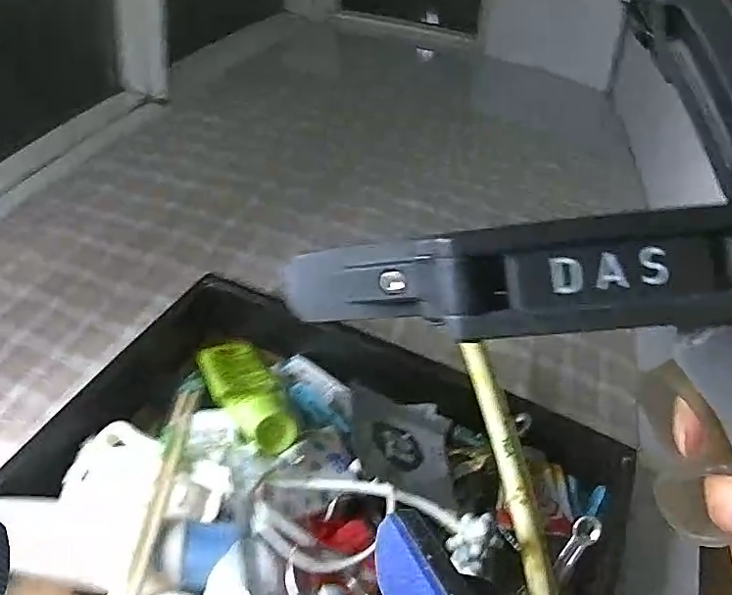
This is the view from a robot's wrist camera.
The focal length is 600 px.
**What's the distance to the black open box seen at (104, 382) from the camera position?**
~365 mm

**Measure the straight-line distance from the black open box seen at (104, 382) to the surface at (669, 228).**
~357 mm

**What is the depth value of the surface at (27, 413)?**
~363 mm

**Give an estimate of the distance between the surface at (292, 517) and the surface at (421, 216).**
~427 mm

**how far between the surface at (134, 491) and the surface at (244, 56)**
~913 mm

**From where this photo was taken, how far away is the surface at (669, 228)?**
~95 mm

